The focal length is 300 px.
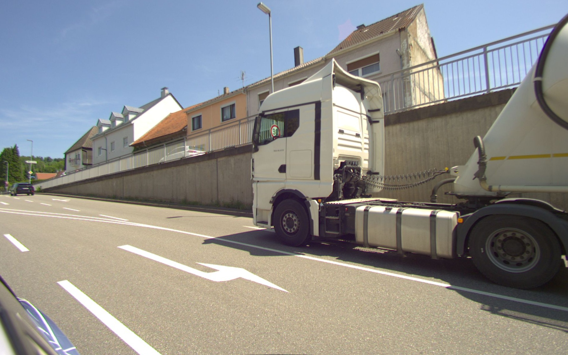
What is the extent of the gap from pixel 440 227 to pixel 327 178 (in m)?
2.18

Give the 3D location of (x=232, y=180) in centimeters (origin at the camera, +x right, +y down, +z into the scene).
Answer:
(-227, 18, 1423)

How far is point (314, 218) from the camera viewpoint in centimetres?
607

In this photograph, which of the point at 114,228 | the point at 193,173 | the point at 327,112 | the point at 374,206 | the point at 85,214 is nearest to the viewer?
the point at 374,206

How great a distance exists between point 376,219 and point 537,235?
7.21 feet

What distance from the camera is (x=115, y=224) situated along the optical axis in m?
10.1

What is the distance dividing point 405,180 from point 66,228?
34.0 ft

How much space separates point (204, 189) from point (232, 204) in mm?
2383

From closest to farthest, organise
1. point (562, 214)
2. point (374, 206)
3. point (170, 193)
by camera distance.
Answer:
point (562, 214)
point (374, 206)
point (170, 193)

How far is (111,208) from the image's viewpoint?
17010mm

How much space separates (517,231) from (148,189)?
65.9 feet

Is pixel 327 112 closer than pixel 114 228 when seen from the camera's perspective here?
Yes

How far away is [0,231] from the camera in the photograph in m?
9.05

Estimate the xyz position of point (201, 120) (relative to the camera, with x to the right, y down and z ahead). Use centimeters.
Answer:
(-821, -575, 3109)

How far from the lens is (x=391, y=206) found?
5.40 meters

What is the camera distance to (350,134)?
18.2 feet

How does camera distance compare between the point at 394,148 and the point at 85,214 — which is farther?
the point at 85,214

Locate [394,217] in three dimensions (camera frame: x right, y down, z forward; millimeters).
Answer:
(1936, 664, 4961)

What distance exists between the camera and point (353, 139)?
18.1 feet

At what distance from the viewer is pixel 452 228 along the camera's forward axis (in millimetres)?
4381

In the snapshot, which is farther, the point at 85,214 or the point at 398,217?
the point at 85,214

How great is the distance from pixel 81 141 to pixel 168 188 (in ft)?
144

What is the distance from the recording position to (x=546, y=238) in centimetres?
379
